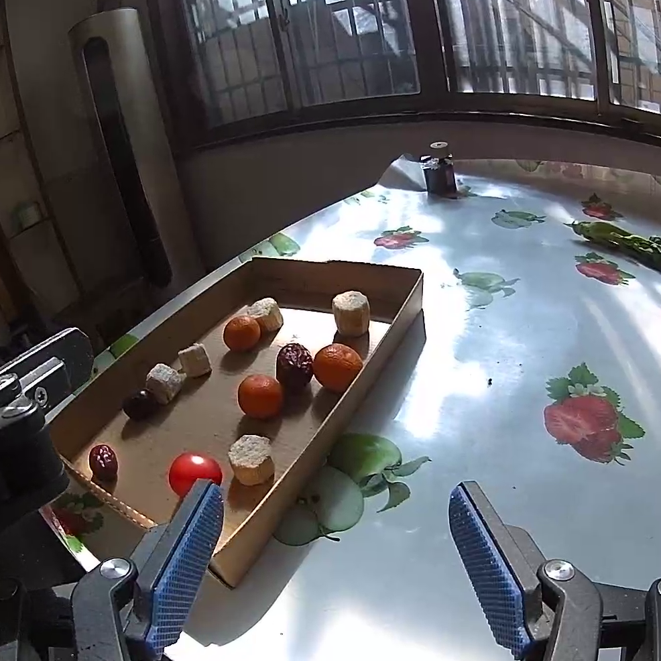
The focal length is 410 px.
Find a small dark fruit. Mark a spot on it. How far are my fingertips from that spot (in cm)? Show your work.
Where the fingertips would meet: pixel (337, 491), depth ~ 12.9 cm
Small dark fruit: pixel (293, 358), depth ~ 30.0 cm
Ahead = object depth - fingertip depth = 30.0 - 12.9 = 17.1 cm
Right of the fingertips ~ -3.0 cm
Down from the fingertips ~ -5.1 cm
Total distance = sqrt(ahead**2 + right**2 + down**2) = sqrt(17.1**2 + (-3.0)**2 + (-5.1)**2) = 18.1 cm
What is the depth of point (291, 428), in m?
0.280
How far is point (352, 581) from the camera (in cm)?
18.9
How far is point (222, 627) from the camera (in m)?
0.176
